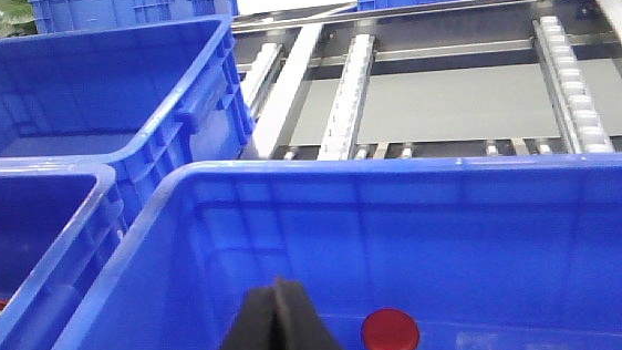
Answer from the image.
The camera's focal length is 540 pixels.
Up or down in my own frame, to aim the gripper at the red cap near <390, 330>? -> Down
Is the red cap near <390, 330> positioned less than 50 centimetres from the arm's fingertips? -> Yep
